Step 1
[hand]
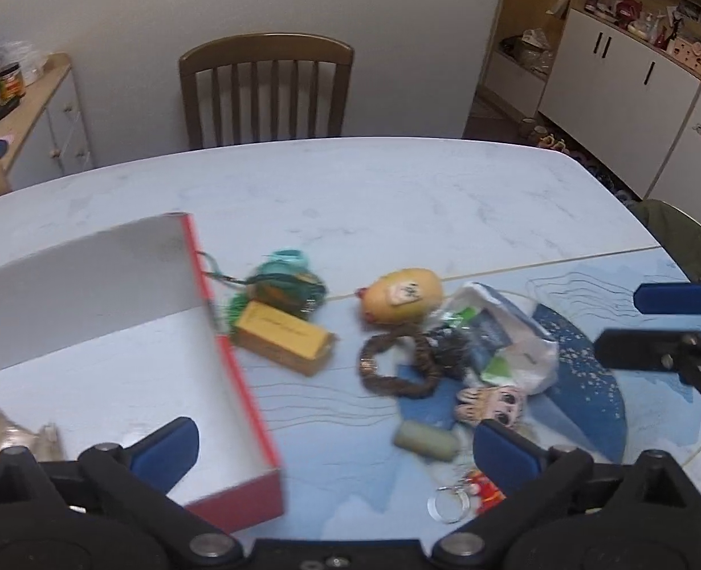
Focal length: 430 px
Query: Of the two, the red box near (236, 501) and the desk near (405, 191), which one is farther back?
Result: the desk
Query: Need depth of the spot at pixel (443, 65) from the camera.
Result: approx. 127.0cm
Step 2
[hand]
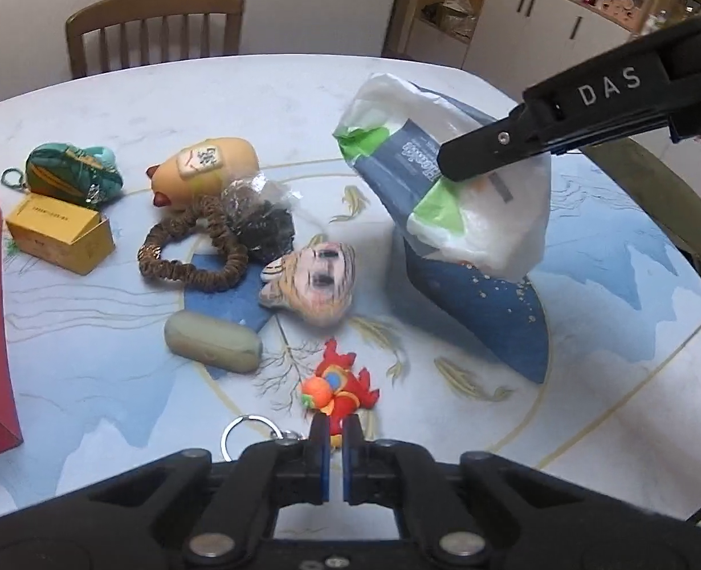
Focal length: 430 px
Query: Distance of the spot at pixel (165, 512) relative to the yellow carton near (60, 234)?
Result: approx. 21.9cm
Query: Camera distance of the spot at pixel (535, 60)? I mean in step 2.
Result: approx. 198.3cm
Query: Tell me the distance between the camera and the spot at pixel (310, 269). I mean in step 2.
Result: approx. 22.2cm
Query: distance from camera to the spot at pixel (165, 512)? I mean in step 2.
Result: approx. 6.4cm
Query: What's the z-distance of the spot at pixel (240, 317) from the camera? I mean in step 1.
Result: approx. 33.7cm
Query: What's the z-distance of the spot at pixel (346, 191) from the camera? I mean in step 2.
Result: approx. 33.8cm
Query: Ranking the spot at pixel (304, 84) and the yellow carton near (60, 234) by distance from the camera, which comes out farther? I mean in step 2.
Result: the spot at pixel (304, 84)
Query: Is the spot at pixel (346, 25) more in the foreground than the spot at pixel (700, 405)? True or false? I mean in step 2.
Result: false
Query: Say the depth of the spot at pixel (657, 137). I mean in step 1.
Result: approx. 169.7cm
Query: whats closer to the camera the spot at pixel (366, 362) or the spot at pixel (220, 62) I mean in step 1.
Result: the spot at pixel (366, 362)
